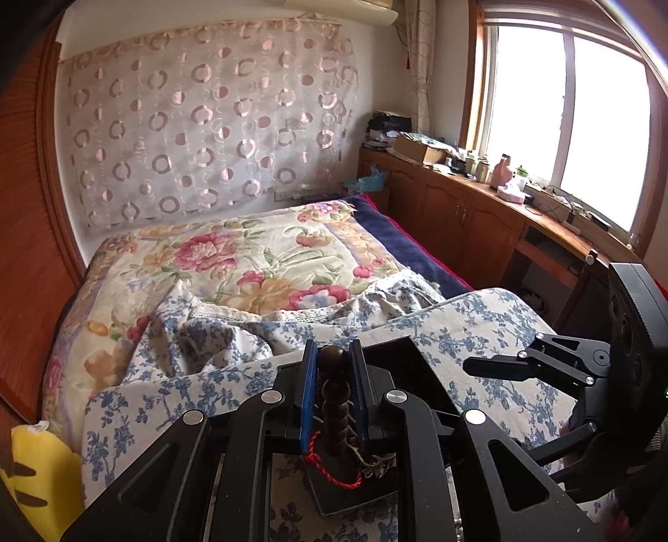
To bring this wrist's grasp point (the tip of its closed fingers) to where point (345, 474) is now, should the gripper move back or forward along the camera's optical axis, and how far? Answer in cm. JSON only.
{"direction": "forward", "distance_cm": 3.9}

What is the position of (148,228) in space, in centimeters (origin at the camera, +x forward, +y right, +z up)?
(100.8, -91.2, 27.2)

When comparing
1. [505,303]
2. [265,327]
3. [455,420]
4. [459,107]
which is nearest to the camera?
[455,420]

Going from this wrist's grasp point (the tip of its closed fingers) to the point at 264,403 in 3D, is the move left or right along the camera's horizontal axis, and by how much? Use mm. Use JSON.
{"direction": "left", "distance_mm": 23}

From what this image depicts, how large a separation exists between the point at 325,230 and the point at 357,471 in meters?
1.038

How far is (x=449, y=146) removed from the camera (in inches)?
57.55

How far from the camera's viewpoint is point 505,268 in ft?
3.725

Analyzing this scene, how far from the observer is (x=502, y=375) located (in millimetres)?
153

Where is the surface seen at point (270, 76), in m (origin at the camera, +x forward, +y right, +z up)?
(1.322, -0.443, 1.456)

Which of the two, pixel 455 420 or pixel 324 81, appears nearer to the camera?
pixel 455 420

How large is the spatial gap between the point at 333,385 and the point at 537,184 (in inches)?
70.85

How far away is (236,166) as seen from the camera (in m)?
1.646

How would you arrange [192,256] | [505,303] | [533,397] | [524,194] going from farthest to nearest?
1. [524,194]
2. [192,256]
3. [505,303]
4. [533,397]

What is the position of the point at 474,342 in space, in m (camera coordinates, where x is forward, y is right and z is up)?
(0.299, 0.188, -0.078)

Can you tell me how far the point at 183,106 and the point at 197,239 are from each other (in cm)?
109.0

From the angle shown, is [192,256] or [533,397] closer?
[533,397]

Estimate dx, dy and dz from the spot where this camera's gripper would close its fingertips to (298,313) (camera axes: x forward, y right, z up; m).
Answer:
(0.547, -0.094, -0.045)

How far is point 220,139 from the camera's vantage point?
1.466m

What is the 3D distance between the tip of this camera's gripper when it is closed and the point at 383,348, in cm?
10.8

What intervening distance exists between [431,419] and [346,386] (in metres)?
0.051

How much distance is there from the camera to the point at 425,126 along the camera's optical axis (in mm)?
1677

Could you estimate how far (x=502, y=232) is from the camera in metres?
1.100

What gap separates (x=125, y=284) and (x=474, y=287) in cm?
170.6

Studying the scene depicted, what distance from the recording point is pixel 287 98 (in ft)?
4.856

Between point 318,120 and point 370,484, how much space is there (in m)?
2.072

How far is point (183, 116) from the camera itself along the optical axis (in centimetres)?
123.1

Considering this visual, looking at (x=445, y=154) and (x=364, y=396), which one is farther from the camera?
(x=445, y=154)
